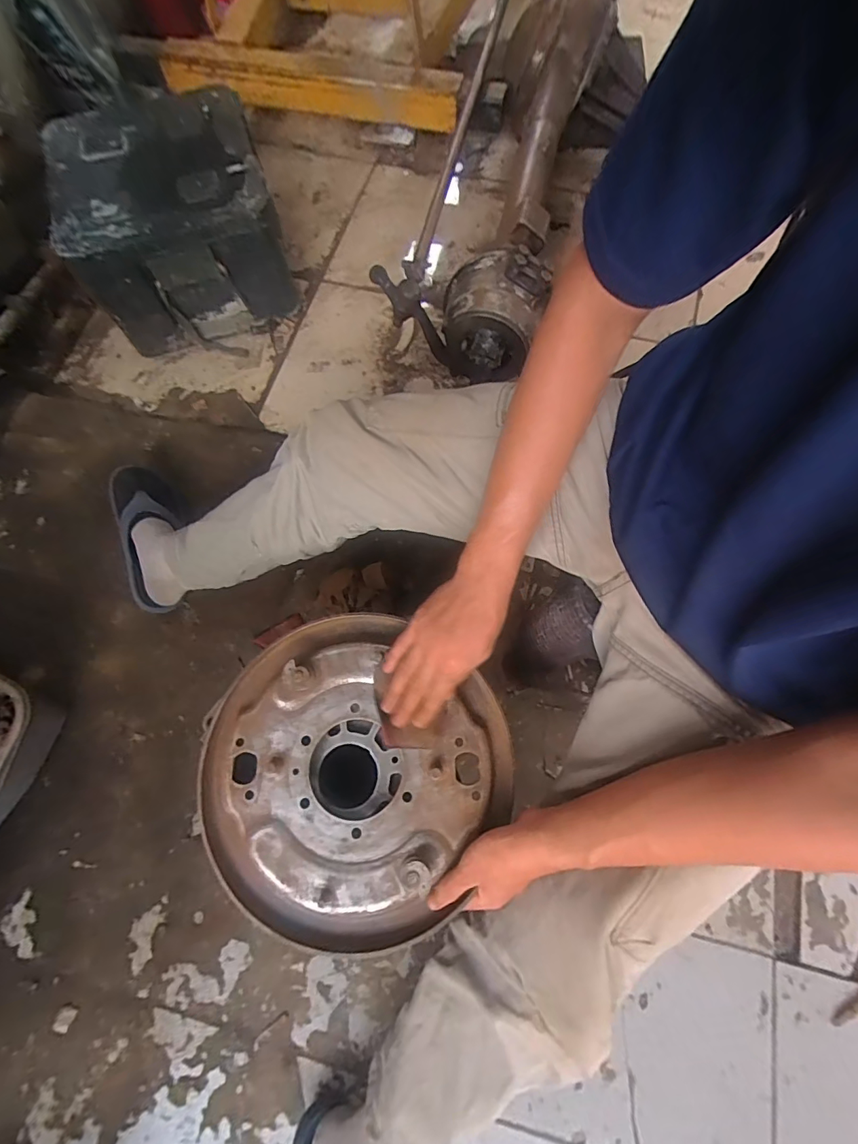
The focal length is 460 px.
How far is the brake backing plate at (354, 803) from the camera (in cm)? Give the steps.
Opposite edges: (356, 612), (354, 954)
True span ≈ 33.6 cm
Span in the image = √((356 − 354)² + (954 − 612)²) = 342 px
Distance from the camera = focal length × true span / span in the image = 460 × 33.6 / 342 = 45.2 cm
